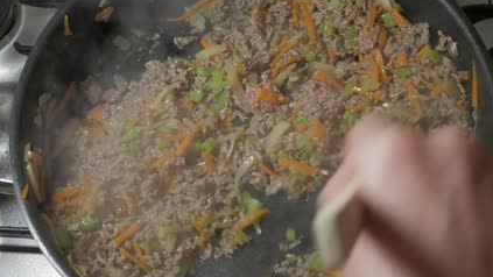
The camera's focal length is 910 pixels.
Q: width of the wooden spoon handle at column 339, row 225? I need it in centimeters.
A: 2.2 cm.
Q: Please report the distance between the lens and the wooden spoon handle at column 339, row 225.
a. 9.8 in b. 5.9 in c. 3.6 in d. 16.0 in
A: d
